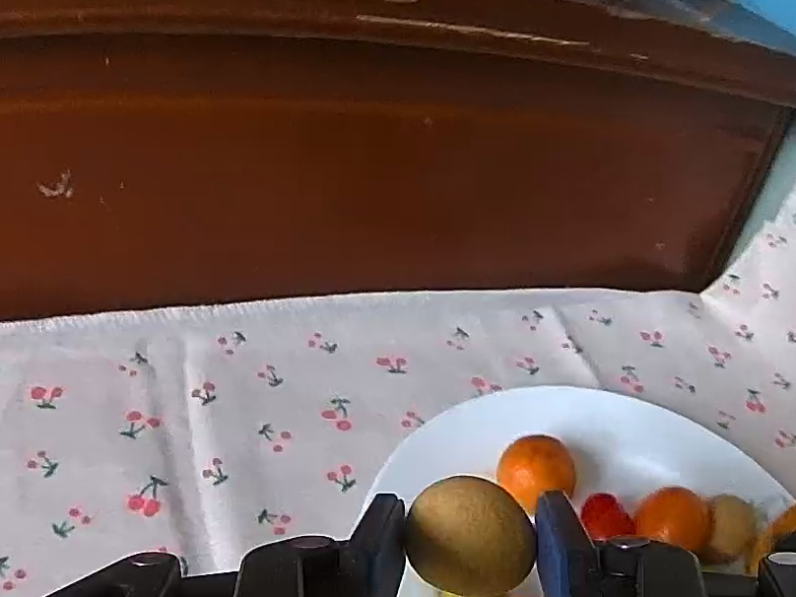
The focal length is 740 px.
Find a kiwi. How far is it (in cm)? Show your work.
Pixel: (466, 530)
Edge pixels: (469, 476), (469, 596)
Apparent size = 596 - 476 = 120 px
Real size ≈ 2.5 cm
Depth = focal length × real size / apparent size = 740 × 2.5 / 120 = 15.4 cm
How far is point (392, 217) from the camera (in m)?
0.33
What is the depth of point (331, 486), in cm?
27.0
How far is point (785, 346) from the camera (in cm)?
40.4
